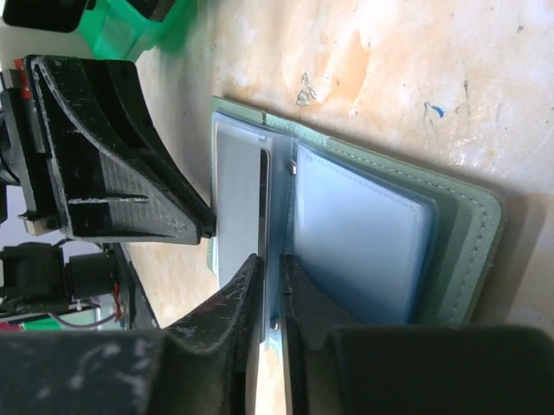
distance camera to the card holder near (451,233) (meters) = 0.089
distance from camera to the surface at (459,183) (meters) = 0.087
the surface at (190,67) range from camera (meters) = 0.241
